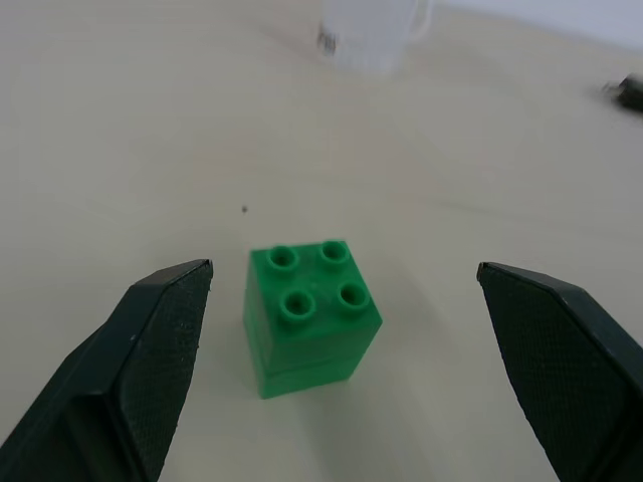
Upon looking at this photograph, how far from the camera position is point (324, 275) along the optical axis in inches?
4.68

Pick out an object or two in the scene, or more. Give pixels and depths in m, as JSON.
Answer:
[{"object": "green cube", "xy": [308, 317], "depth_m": 0.105}]

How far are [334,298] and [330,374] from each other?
0.097ft

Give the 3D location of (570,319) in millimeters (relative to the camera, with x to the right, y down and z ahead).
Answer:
(43, 14, 69)

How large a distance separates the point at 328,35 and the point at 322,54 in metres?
0.015

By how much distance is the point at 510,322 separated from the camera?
0.286 feet

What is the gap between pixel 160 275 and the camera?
8.2 cm

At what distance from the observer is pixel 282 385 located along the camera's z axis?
0.123 meters

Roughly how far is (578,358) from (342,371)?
7.5 centimetres

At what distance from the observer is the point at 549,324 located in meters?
0.074

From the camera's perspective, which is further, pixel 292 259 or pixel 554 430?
pixel 292 259

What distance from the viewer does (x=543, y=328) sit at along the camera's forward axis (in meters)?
0.075

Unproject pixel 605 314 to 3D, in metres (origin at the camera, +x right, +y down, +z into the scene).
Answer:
(0.050, 0.013, 0.068)

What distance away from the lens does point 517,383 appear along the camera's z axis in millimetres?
82

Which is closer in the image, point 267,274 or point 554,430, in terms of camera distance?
point 554,430

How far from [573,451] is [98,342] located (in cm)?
8.0

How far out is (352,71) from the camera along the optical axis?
0.312 metres

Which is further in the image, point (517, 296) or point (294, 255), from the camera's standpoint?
point (294, 255)
